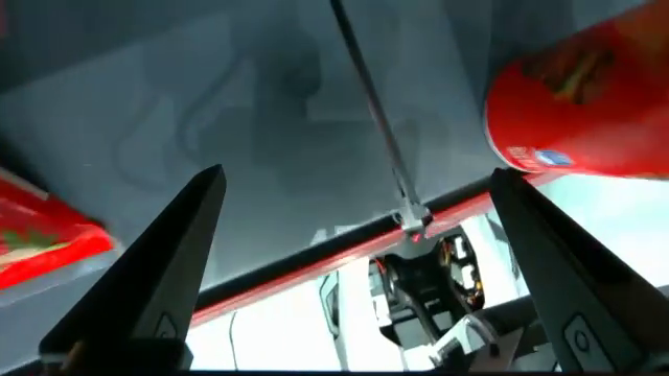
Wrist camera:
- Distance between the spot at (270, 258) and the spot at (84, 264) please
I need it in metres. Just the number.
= 0.097
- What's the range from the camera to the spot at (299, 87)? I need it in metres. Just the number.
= 0.182
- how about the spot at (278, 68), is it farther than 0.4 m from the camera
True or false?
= false
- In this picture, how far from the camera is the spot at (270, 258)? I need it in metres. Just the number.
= 0.189
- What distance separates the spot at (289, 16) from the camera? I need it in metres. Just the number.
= 0.178
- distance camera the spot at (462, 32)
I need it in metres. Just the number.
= 0.186
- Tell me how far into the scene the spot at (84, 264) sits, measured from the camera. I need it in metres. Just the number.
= 0.180
